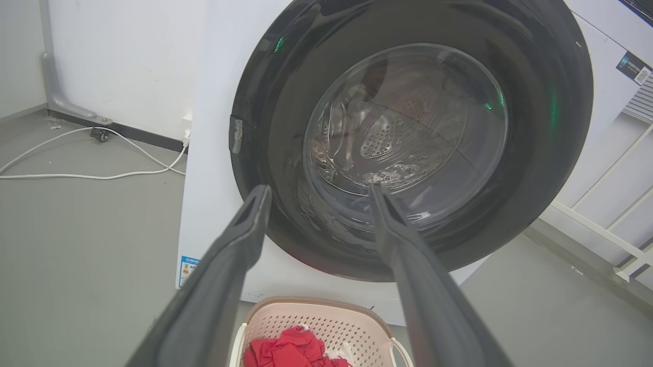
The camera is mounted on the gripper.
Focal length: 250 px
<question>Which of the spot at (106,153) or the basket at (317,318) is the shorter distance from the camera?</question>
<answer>the basket at (317,318)</answer>
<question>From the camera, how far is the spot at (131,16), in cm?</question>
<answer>76.5 cm</answer>
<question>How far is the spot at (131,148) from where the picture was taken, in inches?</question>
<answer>38.0 in</answer>
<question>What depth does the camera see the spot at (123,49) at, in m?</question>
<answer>0.824 m</answer>
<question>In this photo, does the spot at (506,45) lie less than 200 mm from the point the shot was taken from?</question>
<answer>no</answer>
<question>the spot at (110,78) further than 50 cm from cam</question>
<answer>yes</answer>
